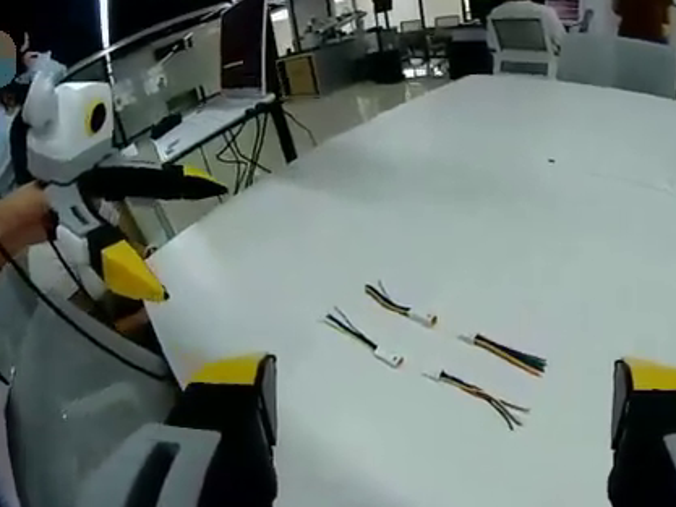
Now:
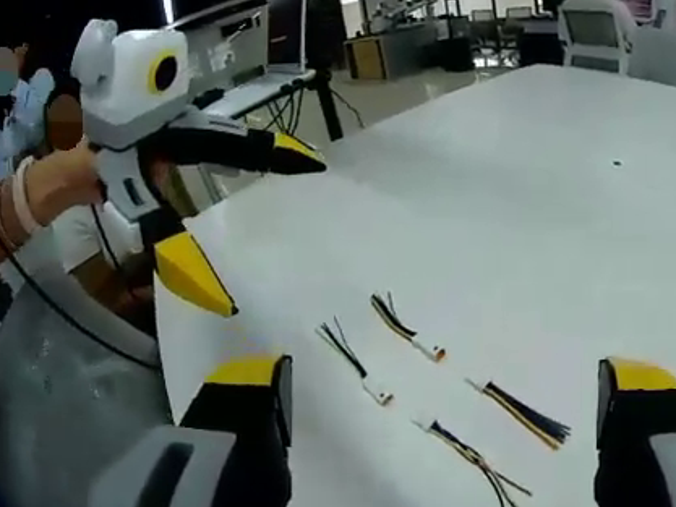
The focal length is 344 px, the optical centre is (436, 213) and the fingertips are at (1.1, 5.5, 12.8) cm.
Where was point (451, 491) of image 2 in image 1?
[467, 421]
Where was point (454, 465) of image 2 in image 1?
[464, 400]
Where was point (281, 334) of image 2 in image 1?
[286, 329]
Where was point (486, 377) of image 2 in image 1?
[474, 332]
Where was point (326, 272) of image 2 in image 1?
[317, 272]
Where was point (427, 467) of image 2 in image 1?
[441, 405]
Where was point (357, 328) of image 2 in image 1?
[359, 312]
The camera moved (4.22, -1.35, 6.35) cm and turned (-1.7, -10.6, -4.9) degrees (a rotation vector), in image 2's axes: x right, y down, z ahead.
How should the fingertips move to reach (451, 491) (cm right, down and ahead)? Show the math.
Same point in image 1: (467, 421)
Lens distortion: too large to triangulate
Estimated depth ~ 15.3 cm
Right of the camera ~ 0.9 cm
Down from the camera ~ 16.4 cm
Offset = (right, down, depth) - fingertips = (0.9, 16.4, 15.3) - (1.1, 5.5, 12.8) = (-0.2, 10.9, 2.5) cm
Would closing now pinch that exact spot? no
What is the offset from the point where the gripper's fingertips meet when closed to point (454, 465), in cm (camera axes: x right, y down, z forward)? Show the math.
Same point in image 1: (464, 400)
Lens distortion: too large to triangulate
Estimated depth ~ 16.8 cm
Right of the camera ~ 1.1 cm
Down from the camera ~ 15.4 cm
Offset = (right, down, depth) - fingertips = (1.1, 15.4, 16.8) - (1.1, 5.5, 12.8) = (0.0, 9.9, 4.0) cm
Would closing now pinch that exact spot? no
